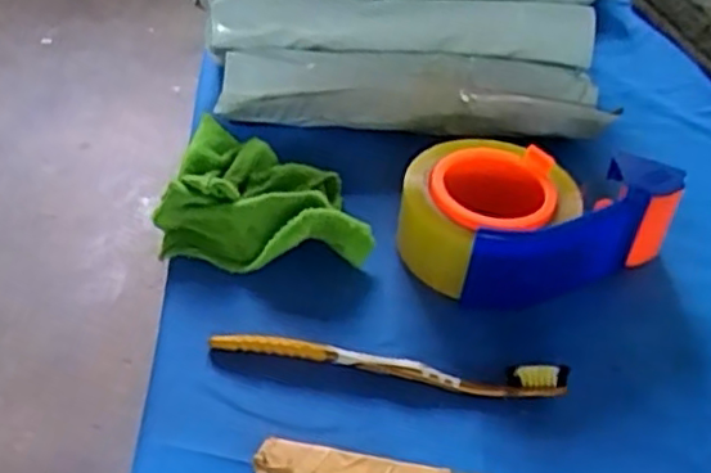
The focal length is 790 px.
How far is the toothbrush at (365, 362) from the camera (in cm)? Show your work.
Opposite edges: (209, 348), (566, 387)
True size across the view ≈ 18.7 cm
Size in pixels = √((566 - 209)² + (387 - 348)²) = 359 px
Depth = focal length · true size / size in pixels = 790 · 18.7 / 359 = 41.2 cm
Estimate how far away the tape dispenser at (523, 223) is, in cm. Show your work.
Opposite edges: (399, 202), (668, 230)
True size across the view ≈ 16.0 cm
Size in pixels = √((668 - 399)² + (230 - 202)²) = 270 px
Depth = focal length · true size / size in pixels = 790 · 16.0 / 270 = 46.8 cm
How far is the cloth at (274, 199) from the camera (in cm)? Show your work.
Opposite edges: (154, 225), (367, 225)
True size across the view ≈ 13.3 cm
Size in pixels = 367 - 154 = 213 px
Depth = focal length · true size / size in pixels = 790 · 13.3 / 213 = 49.3 cm
